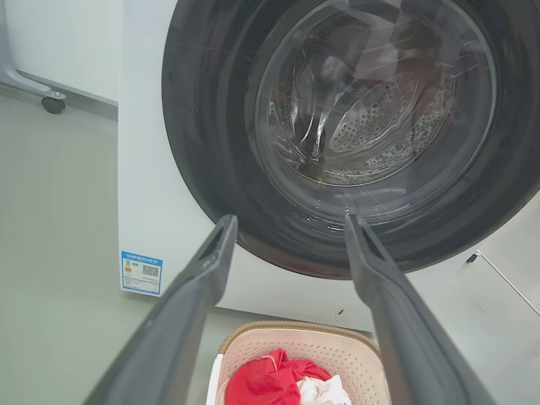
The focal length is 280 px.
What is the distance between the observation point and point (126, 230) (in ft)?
1.377

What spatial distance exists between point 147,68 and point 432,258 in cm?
47.1

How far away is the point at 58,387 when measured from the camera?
390 millimetres

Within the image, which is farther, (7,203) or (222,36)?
(7,203)

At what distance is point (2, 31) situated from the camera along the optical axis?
0.791 meters

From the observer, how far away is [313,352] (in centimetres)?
48.2

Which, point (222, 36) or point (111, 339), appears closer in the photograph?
point (222, 36)

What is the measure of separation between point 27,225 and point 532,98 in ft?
2.776

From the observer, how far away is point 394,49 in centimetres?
32.9

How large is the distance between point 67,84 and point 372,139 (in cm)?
95.0

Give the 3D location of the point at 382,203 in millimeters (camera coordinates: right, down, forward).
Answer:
(177, 1, 420)

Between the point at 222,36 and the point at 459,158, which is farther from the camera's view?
the point at 459,158

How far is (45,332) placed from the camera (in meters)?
0.437

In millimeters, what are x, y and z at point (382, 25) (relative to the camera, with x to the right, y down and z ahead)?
(131, -207, 315)

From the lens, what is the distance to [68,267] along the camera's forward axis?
528 mm

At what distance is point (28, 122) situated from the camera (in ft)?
2.559

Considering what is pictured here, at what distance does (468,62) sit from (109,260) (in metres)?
0.675

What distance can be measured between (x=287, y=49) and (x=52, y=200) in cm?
60.4

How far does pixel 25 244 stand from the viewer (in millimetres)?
528

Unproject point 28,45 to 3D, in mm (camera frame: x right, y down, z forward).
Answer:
(-697, -454, 820)

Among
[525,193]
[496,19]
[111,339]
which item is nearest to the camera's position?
[496,19]

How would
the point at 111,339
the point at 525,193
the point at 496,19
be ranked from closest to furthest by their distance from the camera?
1. the point at 496,19
2. the point at 525,193
3. the point at 111,339

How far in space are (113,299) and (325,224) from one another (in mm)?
410
